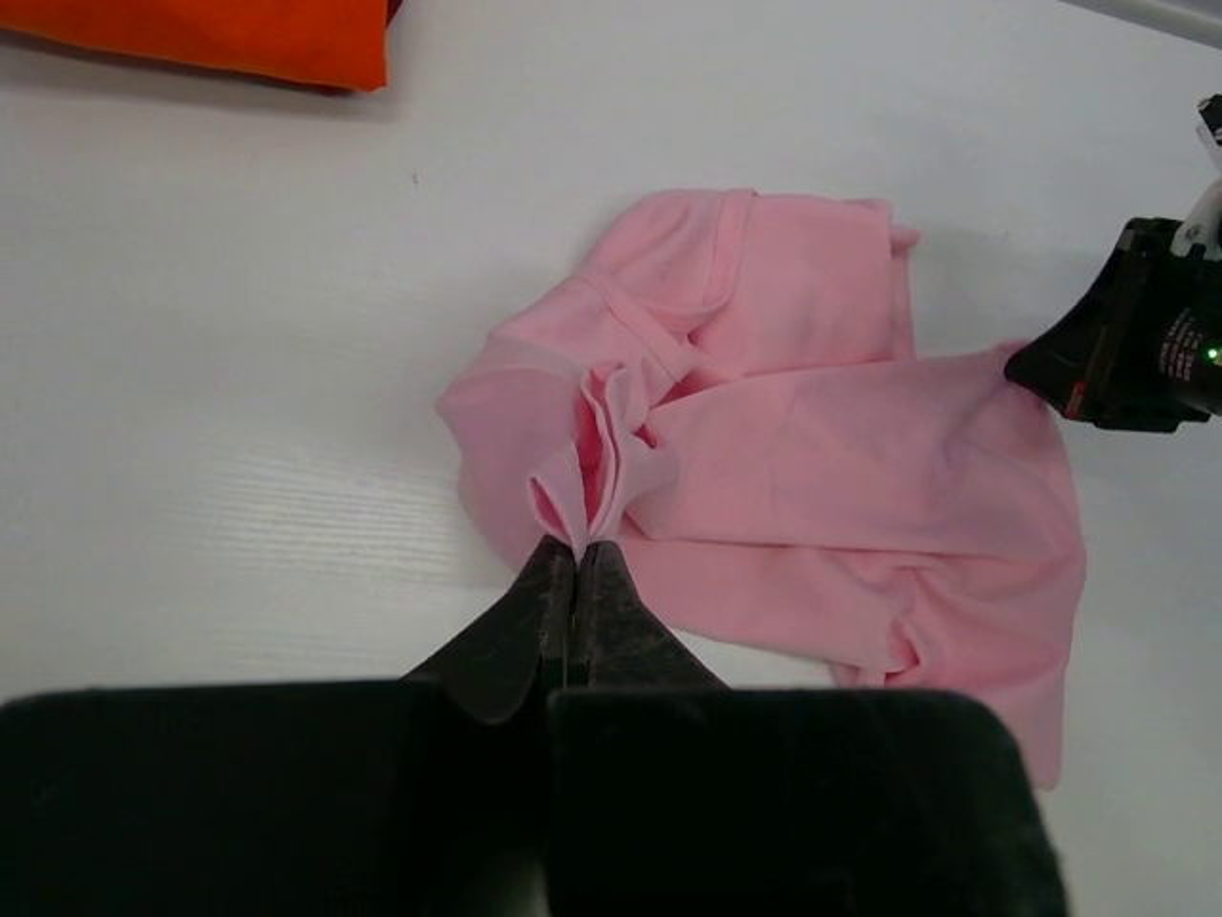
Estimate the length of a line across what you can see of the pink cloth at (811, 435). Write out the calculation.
Real span ≈ 25.6 cm
Endpoints: (727, 638), (899, 227)
Apparent span = √((899 - 727)² + (638 - 227)²) = 446 px
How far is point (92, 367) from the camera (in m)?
0.349
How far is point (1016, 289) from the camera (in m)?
0.466
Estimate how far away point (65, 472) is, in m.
0.339
